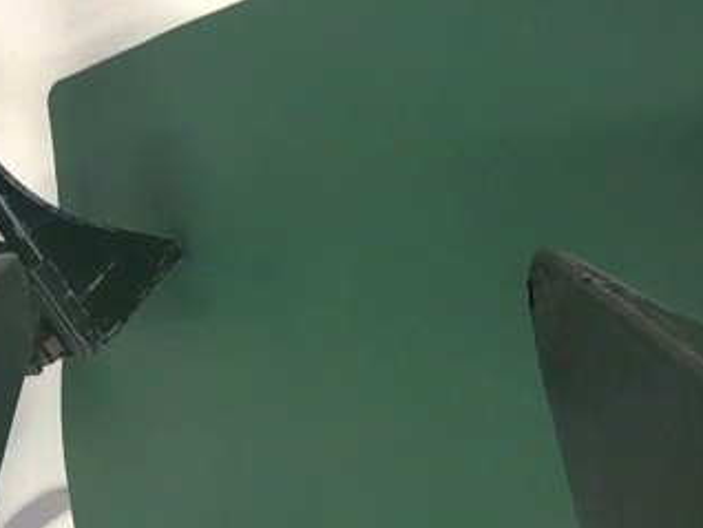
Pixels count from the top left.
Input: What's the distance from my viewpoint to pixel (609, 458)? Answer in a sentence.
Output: Pixel (609, 458) has a depth from the camera of 120 millimetres.
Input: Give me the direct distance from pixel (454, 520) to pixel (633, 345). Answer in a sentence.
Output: Measured in 3D, the distance from pixel (454, 520) to pixel (633, 345) is 269 millimetres.
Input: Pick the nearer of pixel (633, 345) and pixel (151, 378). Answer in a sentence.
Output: Looking at pixel (633, 345) and pixel (151, 378), what sits nearer the lens is pixel (633, 345).
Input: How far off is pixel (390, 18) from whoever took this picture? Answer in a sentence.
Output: Pixel (390, 18) appears at a camera distance of 356 millimetres.
